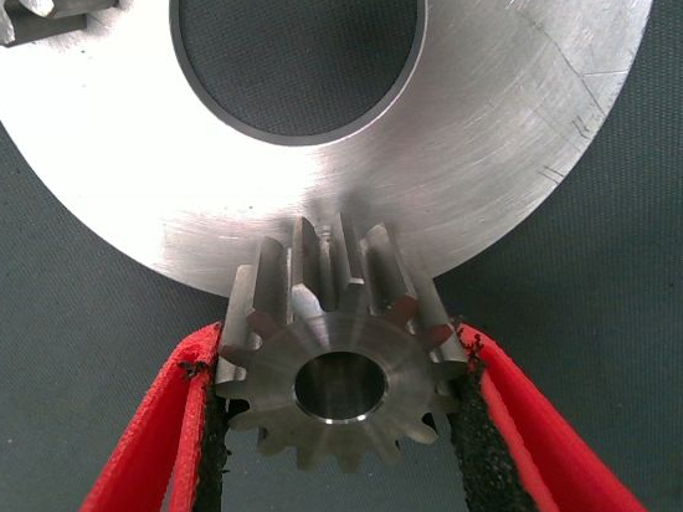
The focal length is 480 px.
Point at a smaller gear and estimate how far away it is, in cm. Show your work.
Position in the image: (358, 383)
Endpoints: (226, 321), (463, 374)
Size in the image = √((463 − 226)² + (374 − 321)²) = 243 px
Actual size ≈ 4.0 cm
Depth = focal length × actual size / size in the image = 480 × 4.0 / 243 = 7.9 cm
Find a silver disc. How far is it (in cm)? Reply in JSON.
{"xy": [511, 87], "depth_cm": 9.7}
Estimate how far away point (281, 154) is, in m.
0.105
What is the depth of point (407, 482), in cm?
16.1
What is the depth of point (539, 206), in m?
0.119
